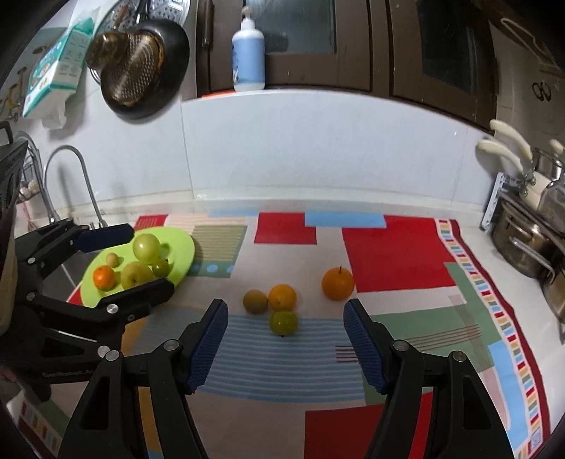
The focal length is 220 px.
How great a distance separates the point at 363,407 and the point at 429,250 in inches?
11.75

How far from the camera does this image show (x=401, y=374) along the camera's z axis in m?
0.06

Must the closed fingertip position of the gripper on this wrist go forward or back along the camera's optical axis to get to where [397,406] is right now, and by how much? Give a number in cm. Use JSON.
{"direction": "back", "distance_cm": 8.5}

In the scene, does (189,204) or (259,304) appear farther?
(189,204)

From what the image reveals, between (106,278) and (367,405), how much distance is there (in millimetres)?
368

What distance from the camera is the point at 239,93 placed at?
312 millimetres

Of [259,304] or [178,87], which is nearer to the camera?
[259,304]

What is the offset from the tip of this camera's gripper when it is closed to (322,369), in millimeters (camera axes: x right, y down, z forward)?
(35, 87, 56)

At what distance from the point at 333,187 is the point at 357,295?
22.8cm

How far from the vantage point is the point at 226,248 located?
0.35m

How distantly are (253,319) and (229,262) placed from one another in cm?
11.2

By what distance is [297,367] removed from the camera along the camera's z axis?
0.19 m

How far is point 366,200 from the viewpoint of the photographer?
0.40 m

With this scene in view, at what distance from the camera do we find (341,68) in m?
0.32

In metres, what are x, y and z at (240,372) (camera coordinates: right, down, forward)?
(-0.044, 0.126, 0.182)

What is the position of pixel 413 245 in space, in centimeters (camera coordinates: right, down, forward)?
(22.8, 0.4, 34.1)

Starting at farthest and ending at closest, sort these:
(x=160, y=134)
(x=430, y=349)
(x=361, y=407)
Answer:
1. (x=160, y=134)
2. (x=430, y=349)
3. (x=361, y=407)

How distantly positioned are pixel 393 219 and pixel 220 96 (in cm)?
40.3

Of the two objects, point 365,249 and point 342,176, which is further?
point 342,176

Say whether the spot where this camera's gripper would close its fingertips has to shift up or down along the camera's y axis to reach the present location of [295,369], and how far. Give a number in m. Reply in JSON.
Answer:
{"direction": "down", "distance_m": 0.087}

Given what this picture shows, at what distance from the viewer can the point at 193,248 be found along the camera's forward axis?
0.32 metres

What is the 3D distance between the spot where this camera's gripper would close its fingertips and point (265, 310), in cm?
12.8

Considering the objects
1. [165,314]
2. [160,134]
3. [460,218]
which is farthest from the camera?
[460,218]

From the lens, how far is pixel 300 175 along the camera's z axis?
15.71 inches

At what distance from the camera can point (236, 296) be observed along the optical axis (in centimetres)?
26.5

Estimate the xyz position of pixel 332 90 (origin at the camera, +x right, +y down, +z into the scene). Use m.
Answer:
(0.093, -0.302, 0.347)

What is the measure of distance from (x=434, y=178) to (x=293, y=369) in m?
0.45
